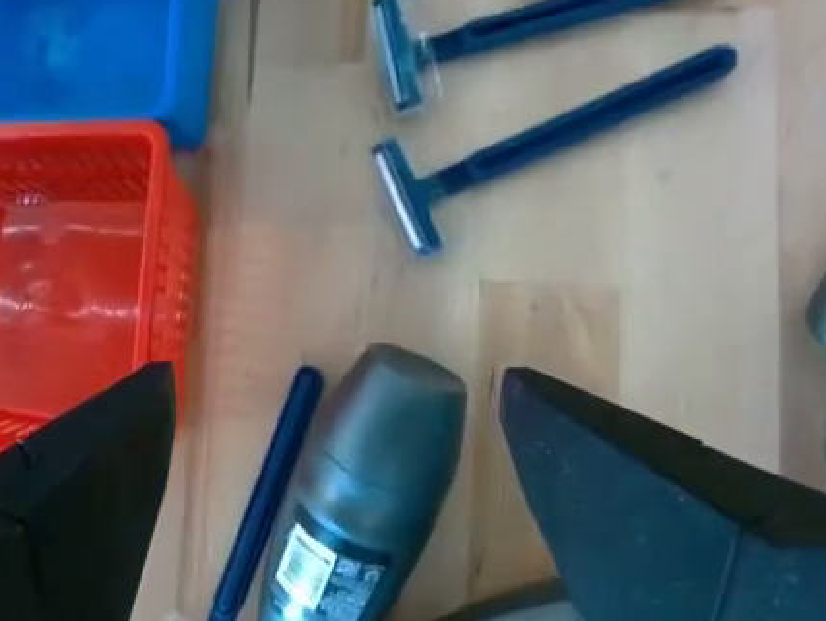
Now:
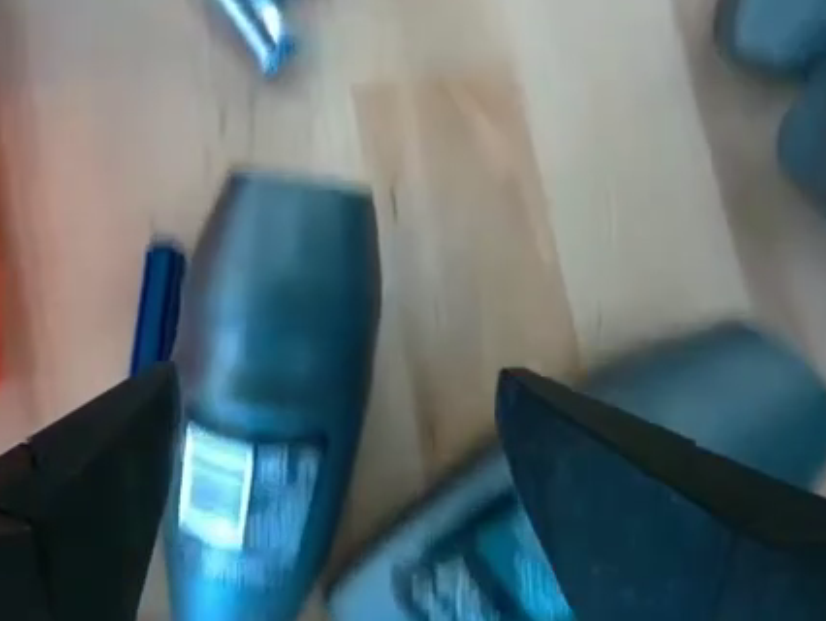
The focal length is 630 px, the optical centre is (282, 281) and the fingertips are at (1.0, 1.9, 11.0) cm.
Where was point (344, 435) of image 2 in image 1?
[403, 563]
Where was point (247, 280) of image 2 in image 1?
[362, 436]
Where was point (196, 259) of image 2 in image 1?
[329, 403]
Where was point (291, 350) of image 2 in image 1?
[381, 495]
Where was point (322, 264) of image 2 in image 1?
[419, 441]
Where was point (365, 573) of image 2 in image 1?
out of view
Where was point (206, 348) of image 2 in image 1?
[321, 473]
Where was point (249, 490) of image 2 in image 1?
[329, 573]
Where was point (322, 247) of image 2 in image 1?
[423, 428]
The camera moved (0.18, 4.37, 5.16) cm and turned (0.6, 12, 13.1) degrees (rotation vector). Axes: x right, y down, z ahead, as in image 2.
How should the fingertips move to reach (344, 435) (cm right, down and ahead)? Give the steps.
Match in image 1: (403, 563)
Lens distortion: small
Without the rotation = (403, 563) rotated by (-0.6, -12, -13.1) degrees = (331, 544)
Shift in y = 544 - 435 = 109 px
Pixels from centre = 544 - 281 = 263 px
Depth = (focal length * move down - pixels from centre * move ahead) / shift = (630 * 4.37 - 263 * 5.16) / 109 = (2753.1 - 1357.08) / 109 = 1396.02 / 109 = 12.8 cm
Right of the camera = (x - centre x) * depth / focal length = (344 - 282) * 12.8 / 630 = 1.3 cm
Down from the camera = (y - centre y) * depth / focal length = (435 - 281) * 12.8 / 630 = 3.1 cm
From the fingertips = (right, down, depth) - fingertips = (1.3, 3.1, 12.8) - (1.0, 1.9, 11.0) = (0.3, 1.2, 1.8) cm
Would the fingertips close on that exact spot? maybe
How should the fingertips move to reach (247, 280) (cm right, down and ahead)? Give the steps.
Match in image 1: (362, 436)
Lens distortion: small
Without the rotation = (362, 436) rotated by (-0.6, -12, -13.1) degrees = (264, 434)
Shift in y = 434 - 280 = 154 px
Pixels from centre = 434 - 281 = 153 px
Depth = (focal length * move down - pixels from centre * move ahead) / shift = (630 * 4.37 - 153 * 5.16) / 154 = (2753.1 - 789.48) / 154 = 1963.62 / 154 = 12.8 cm
Right of the camera = (x - centre x) * depth / focal length = (247 - 282) * 12.8 / 630 = -0.7 cm
Down from the camera = (y - centre y) * depth / focal length = (280 - 281) * 12.8 / 630 = 0.0 cm
From the fingertips = (right, down, depth) - fingertips = (-0.7, 0.0, 12.8) - (1.0, 1.9, 11.0) = (-1.7, -1.9, 1.8) cm
Would the fingertips close on that exact spot? no
